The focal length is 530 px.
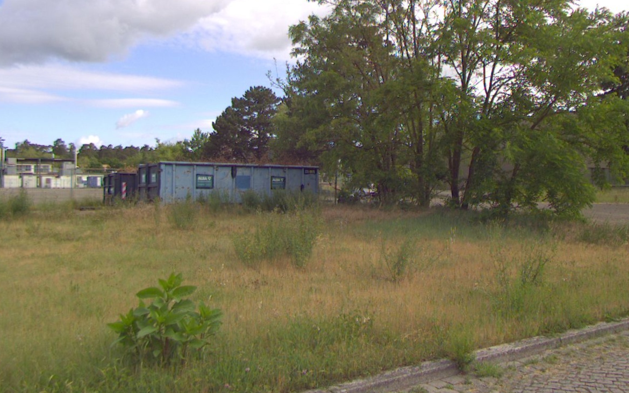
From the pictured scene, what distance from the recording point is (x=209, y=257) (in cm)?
937

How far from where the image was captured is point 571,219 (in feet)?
43.1

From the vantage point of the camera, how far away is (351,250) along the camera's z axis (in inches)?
390

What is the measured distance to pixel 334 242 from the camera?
10986mm

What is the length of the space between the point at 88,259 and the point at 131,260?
28.9 inches

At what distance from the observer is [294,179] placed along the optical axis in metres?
20.9

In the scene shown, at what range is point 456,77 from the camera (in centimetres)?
1445

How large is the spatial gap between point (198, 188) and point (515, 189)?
35.1 feet

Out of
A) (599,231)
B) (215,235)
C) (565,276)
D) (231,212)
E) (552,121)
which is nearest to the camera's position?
(565,276)

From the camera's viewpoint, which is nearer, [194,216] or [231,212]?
[194,216]

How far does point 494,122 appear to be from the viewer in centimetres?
1358

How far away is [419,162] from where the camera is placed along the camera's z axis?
1574 cm

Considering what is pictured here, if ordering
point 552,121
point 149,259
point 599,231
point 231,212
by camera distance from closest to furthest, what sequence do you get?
point 149,259 → point 599,231 → point 552,121 → point 231,212

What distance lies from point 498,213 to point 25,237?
11.5 m

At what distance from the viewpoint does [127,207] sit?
15372mm

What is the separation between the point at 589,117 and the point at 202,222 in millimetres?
10170

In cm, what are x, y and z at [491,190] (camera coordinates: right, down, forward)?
(485, -18, 1453)

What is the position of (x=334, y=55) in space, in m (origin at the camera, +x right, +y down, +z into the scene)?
(0.66, -4.41, 17.03)

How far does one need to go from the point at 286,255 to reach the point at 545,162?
7193 millimetres

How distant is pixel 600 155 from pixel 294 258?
350 inches

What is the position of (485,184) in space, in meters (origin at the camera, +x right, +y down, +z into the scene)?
(4.43, -0.31, 13.74)

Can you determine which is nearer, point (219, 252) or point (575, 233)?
point (219, 252)
